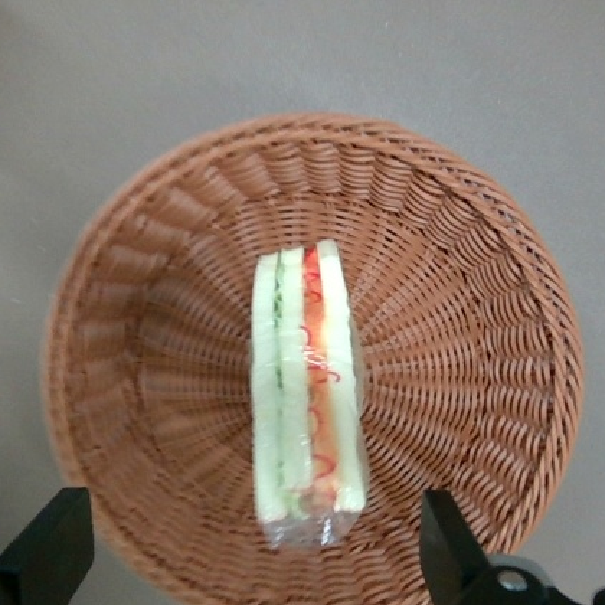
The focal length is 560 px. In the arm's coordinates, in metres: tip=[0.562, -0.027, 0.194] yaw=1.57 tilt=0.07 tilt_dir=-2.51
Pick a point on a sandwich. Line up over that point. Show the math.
Sandwich: pixel (306, 398)
Where the gripper would land: (281, 416)
Error right in the picture ≈ 0.011 m
Error up in the picture ≈ 0.007 m
Picture right, in the arm's axes = (cos(yaw), sin(yaw)) = (cos(1.57), sin(1.57)) = (0.001, 1.000)
Picture up, in the arm's axes = (-sin(yaw), cos(yaw)) = (-1.000, 0.001)
Move = error right * picture right + error up * picture up = 0.011 * (0.001, 1.000) + 0.007 * (-1.000, 0.001) = (-0.007, 0.011) m
Goal = tip + move = (0.562, -0.027) + (-0.007, 0.011) = (0.555, -0.016) m
Distance to move = sqrt((-0.007)^2 + 0.011^2) = 0.013 m
Lined up to begin with (within 0.02 m)? 0.013 < 0.02, so yes
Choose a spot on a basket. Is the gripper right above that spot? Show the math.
Basket: pixel (473, 297)
Where the gripper would land: (281, 416)
Error right in the picture ≈ 0.109 m
Error up in the picture ≈ 0.044 m
Picture right, in the arm's axes = (cos(yaw), sin(yaw)) = (cos(1.57), sin(1.57)) = (0.001, 1.000)
Picture up, in the arm's axes = (-sin(yaw), cos(yaw)) = (-1.000, 0.001)
Move = error right * picture right + error up * picture up = 0.109 * (0.001, 1.000) + 0.044 * (-1.000, 0.001) = (-0.044, 0.109) m
Goal = tip + move = (0.562, -0.027) + (-0.044, 0.109) = (0.518, 0.082) m
Distance to move = sqrt((-0.044)^2 + 0.109^2) = 0.118 m
Lined up (within 0.02 m)? 0.118 >= 0.02, so no
